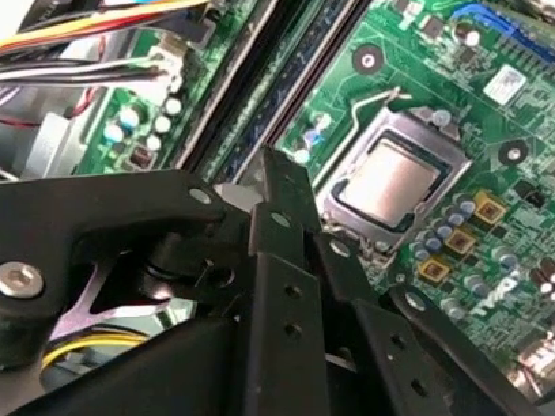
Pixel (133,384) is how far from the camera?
Roughly 7.0 cm.
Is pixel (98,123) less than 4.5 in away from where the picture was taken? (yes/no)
no
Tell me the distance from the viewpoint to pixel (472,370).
I'd say 11.0 cm.
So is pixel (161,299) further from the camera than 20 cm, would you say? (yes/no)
no
